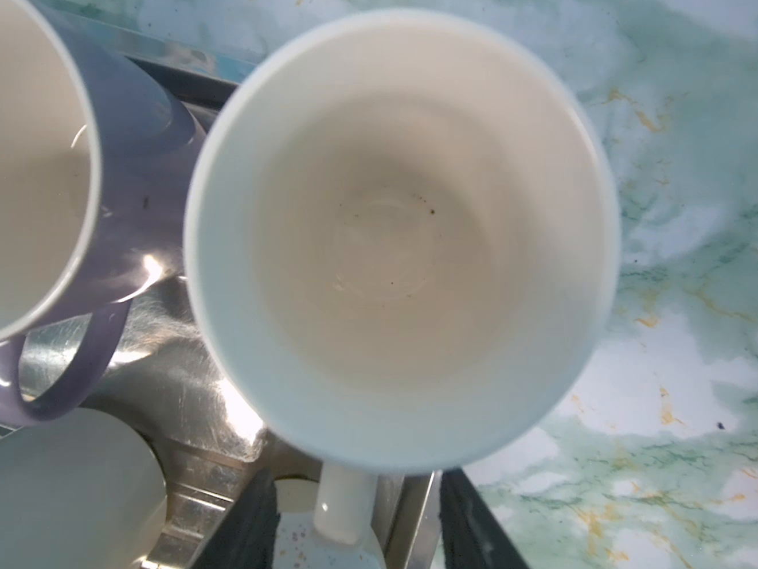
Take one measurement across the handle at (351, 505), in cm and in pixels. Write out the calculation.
Actual span ≈ 1.3 cm
Opposite edges: (317, 500), (372, 509)
Span in the image = √((372 − 317)² + (509 − 500)²) = 56 px
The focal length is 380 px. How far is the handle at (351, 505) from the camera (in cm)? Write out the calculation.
Depth = focal length × actual span / span in the image = 380 × 1.3 / 56 = 8.8 cm
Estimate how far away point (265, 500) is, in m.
0.083
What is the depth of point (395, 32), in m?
0.070
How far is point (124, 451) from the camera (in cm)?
17.3
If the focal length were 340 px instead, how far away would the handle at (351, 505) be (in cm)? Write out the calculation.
Depth = focal length × actual span / span in the image = 340 × 1.3 / 56 = 7.9 cm
